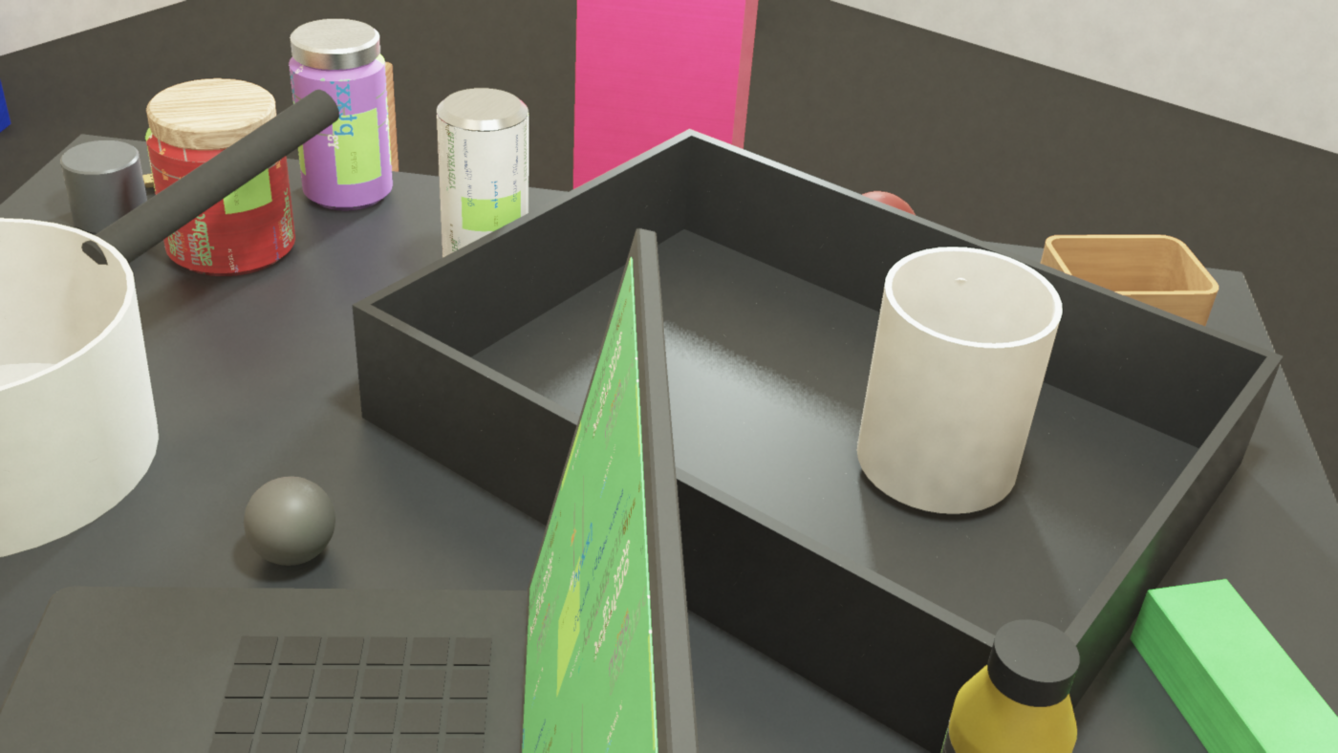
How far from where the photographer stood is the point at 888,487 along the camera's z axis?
71.7 cm

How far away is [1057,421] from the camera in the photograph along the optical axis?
793 millimetres

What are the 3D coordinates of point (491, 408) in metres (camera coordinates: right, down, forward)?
(-0.089, 0.016, 0.682)

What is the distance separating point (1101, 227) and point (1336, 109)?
31.83 inches

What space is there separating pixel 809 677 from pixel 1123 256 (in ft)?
1.361

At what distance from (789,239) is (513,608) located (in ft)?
1.199

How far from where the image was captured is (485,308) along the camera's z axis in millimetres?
802

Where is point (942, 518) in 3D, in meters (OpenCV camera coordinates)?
(0.145, 0.075, 0.717)

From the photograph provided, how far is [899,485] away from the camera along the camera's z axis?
71.0 centimetres

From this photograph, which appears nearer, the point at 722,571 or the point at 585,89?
the point at 722,571

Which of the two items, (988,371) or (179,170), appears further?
(179,170)

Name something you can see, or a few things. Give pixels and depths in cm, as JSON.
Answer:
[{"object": "jar", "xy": [246, 214], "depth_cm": 84.7}, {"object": "cylinder", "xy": [102, 182], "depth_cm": 88.3}]

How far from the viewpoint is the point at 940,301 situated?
72.9cm

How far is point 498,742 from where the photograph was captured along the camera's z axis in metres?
0.569

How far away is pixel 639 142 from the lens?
6.629ft

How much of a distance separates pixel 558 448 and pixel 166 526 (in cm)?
20.3

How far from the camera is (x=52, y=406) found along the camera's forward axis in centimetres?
63.1

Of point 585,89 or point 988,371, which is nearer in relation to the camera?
point 988,371
